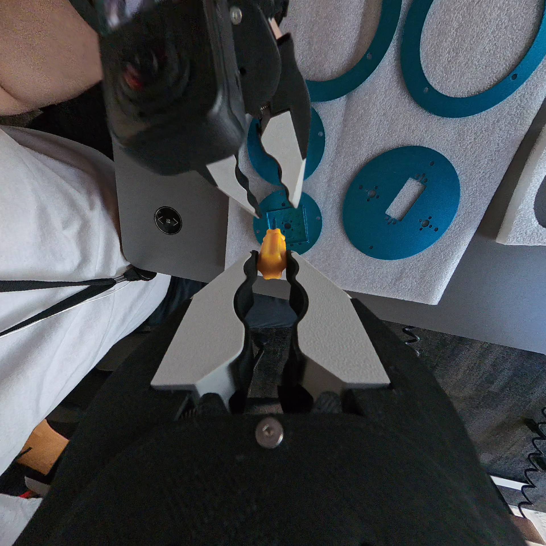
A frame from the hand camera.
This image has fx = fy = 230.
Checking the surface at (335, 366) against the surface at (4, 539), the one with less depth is the surface at (335, 366).
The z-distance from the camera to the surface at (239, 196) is 0.21 metres.
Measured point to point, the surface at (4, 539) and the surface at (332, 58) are 0.52 metres apart.
